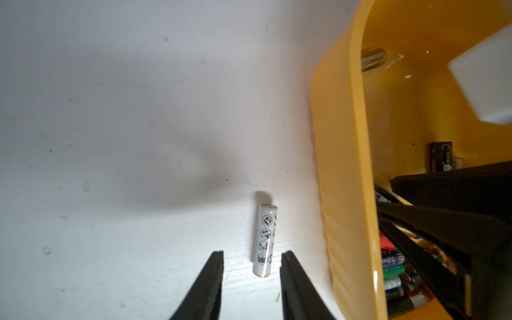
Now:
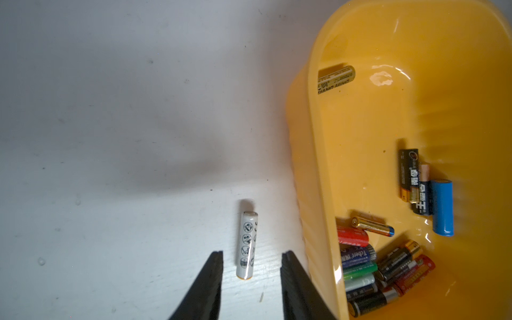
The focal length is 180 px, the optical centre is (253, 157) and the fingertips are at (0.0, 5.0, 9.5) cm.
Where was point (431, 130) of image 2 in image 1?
[465, 122]
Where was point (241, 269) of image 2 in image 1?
[258, 266]
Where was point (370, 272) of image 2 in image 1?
[396, 274]
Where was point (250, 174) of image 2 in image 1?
[269, 164]
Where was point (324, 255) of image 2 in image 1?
[354, 250]
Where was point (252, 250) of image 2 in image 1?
[271, 246]
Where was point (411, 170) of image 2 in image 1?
[444, 164]
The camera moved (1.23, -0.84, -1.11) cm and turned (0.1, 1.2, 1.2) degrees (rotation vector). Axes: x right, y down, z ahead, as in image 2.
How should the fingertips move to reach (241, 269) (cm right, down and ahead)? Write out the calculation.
In image 1: (258, 266)
Lens distortion: small
Without the rotation = (258, 266) rotated by (-0.1, -1.2, -1.2) degrees = (257, 266)
Shift in x = 257 - 241 = 16 px
Pixels from centre = 257 - 253 = 4 px
Depth = (focal length * move right - pixels from centre * move ahead) / shift = (180 * 1.23 - 4 * (-1.11)) / 16 = (221.4 - (-4.44)) / 16 = 225.84 / 16 = 14.1 cm
Right of the camera ≈ -1.0 cm
Down from the camera ≈ 8.2 cm
Offset = (right, down, depth) - fingertips = (-1.0, 8.2, 14.1) - (0.0, 5.0, 9.5) = (-1.0, 3.2, 4.6) cm
Between the fingers? no
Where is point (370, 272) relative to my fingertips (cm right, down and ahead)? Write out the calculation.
In image 1: (396, 274)
Lens distortion: small
Without the rotation = (396, 274) rotated by (-0.1, -1.2, -1.2) degrees = (392, 270)
Shift in x = 392 - 370 = 22 px
Pixels from centre = 392 - 253 = 139 px
Depth = (focal length * move right - pixels from centre * move ahead) / shift = (180 * 1.23 - 139 * (-1.11)) / 22 = (221.4 - (-154.29)) / 22 = 375.69 / 22 = 17.1 cm
Right of the camera ≈ 11.2 cm
Down from the camera ≈ 10.3 cm
Offset = (right, down, depth) - fingertips = (11.2, 10.3, 17.1) - (0.0, 5.0, 9.5) = (11.2, 5.3, 7.6) cm
Between the fingers? no
